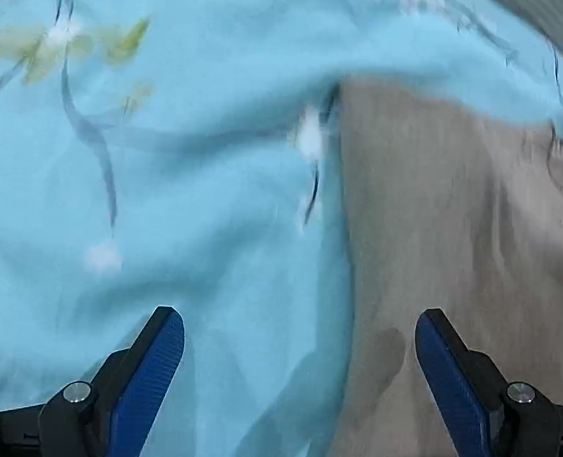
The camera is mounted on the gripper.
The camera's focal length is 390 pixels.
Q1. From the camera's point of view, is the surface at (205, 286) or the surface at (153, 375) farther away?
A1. The surface at (205, 286)

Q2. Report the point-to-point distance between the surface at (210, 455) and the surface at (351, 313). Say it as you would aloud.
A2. Eight centimetres

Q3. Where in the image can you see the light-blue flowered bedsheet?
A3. (117, 228)

